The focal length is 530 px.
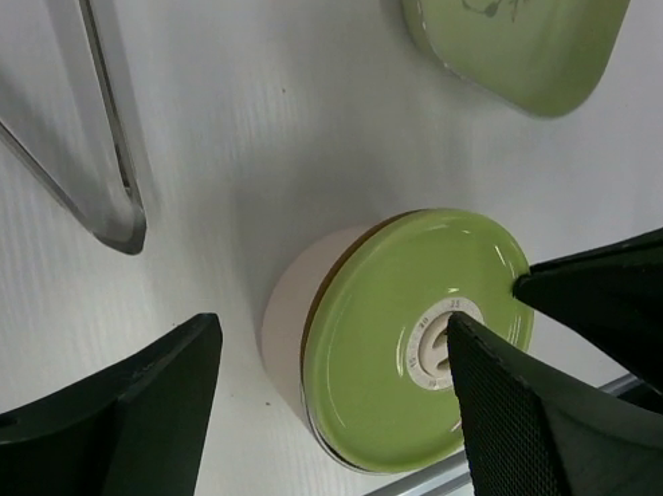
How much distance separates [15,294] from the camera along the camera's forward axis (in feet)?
0.723

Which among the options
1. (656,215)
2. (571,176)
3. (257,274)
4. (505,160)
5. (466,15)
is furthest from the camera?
(656,215)

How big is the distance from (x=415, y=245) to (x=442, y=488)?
24.1 cm

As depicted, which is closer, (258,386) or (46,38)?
(46,38)

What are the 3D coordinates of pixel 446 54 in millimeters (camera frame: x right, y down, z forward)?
(62, -106, 287)

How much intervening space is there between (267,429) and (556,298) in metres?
0.170

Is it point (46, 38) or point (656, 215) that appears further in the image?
point (656, 215)

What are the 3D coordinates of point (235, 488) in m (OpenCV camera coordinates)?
(-0.054, 0.136, 0.291)

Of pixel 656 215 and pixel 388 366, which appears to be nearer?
pixel 388 366

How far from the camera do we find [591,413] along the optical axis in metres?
0.078

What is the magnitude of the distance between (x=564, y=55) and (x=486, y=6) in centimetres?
5.9

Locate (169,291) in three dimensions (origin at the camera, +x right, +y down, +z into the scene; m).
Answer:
(-0.078, 0.021, 0.252)

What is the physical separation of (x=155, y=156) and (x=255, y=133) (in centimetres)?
4.9

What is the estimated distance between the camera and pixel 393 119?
289mm

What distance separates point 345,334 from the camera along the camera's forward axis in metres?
0.204

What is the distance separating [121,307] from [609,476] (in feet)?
0.736

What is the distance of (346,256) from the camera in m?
0.205

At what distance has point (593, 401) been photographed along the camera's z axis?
0.085 metres

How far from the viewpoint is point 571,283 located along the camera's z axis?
0.710 ft

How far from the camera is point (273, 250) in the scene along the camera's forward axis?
0.893ft

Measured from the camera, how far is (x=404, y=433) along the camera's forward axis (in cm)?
22.9

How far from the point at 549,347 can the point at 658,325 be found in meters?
0.200

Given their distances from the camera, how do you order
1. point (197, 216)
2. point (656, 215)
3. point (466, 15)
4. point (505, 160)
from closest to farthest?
point (197, 216) < point (466, 15) < point (505, 160) < point (656, 215)
